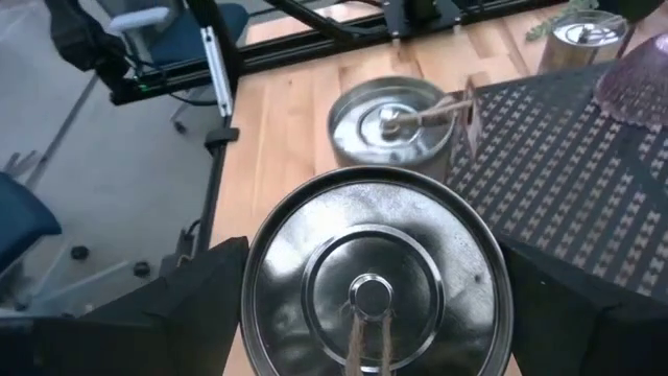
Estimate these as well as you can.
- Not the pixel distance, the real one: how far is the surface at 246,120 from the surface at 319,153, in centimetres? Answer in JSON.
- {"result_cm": 16.6}
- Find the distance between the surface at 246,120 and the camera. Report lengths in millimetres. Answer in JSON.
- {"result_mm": 588}
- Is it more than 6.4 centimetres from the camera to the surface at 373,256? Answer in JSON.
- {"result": true}
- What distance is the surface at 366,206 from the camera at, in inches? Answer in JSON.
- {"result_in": 4.0}
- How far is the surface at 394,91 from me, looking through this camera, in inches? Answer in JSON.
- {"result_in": 8.8}
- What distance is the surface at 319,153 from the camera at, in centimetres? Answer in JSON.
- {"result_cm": 50.7}
